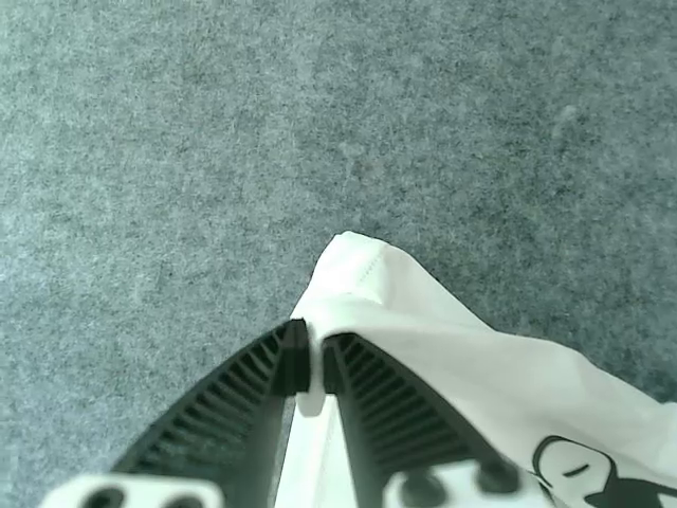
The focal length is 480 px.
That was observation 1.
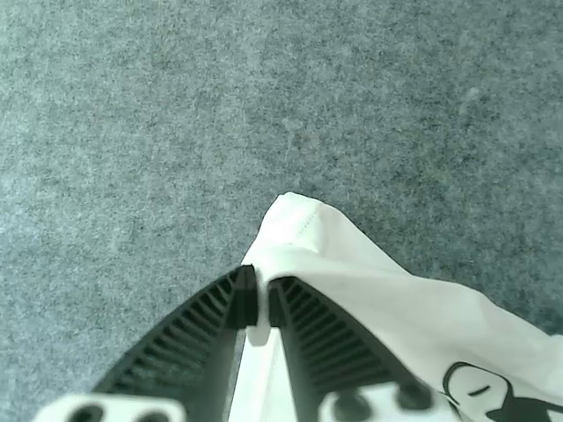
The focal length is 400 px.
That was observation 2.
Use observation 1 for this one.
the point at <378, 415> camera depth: 0.094 meters
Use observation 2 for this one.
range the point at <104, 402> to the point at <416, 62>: 0.219 meters
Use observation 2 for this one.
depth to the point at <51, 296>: 0.217 meters
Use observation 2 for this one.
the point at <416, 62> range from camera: 0.223 meters
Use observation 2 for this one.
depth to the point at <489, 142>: 0.215 meters
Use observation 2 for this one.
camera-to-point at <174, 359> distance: 0.089 meters
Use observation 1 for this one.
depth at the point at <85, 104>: 0.233 meters
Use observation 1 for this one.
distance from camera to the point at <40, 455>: 0.212 meters
